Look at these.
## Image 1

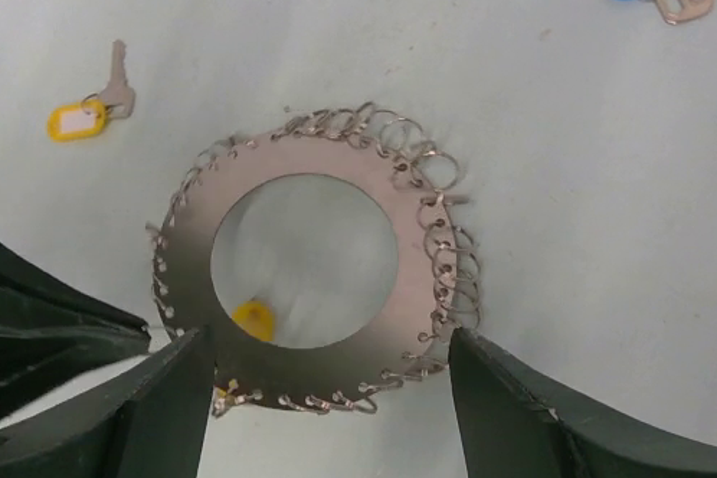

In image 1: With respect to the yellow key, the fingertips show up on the right side of the frame.
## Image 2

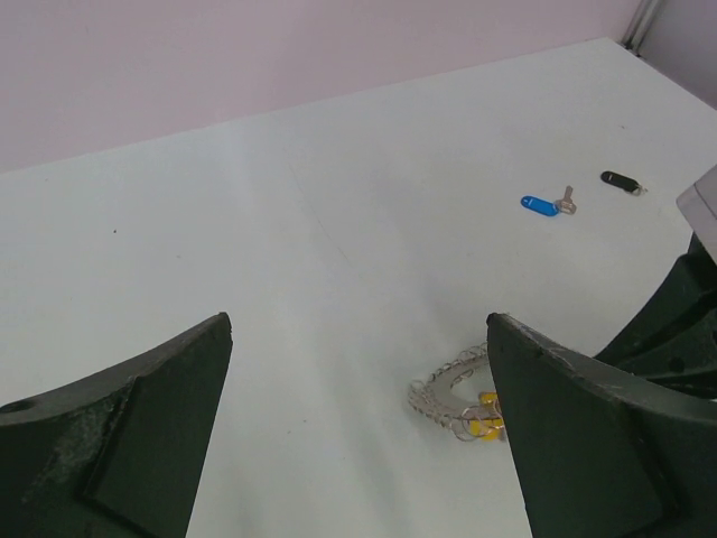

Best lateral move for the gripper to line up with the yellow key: right.
